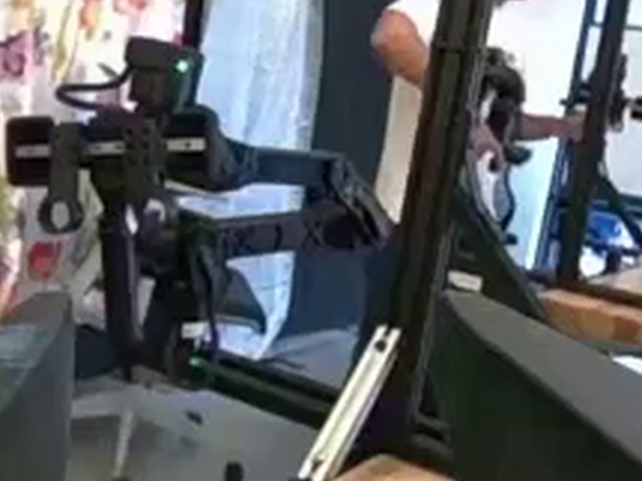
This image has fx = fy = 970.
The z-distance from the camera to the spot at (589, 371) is 0.090m.
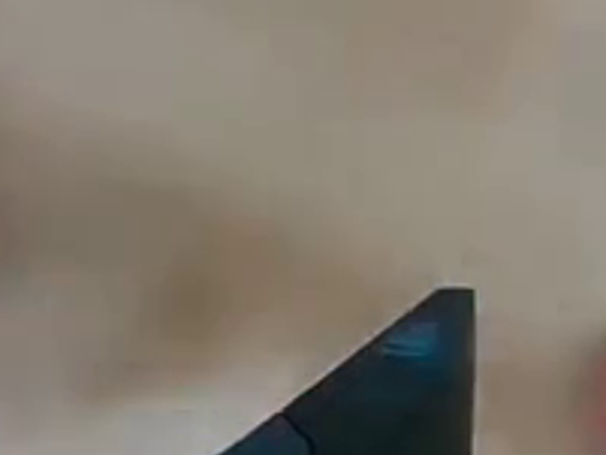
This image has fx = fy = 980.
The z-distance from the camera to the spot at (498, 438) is 0.198m.
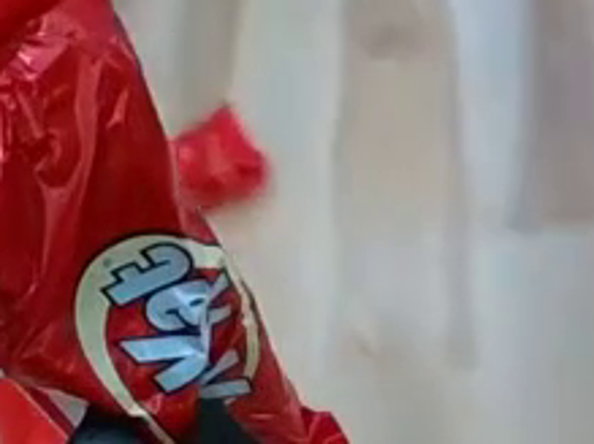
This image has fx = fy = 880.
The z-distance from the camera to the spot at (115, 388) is 0.098m.
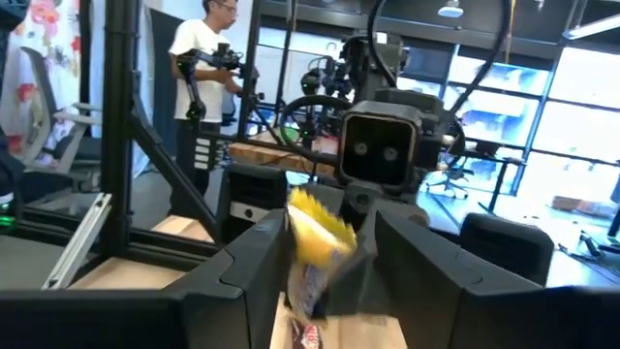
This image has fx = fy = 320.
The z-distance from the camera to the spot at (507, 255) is 0.158m.
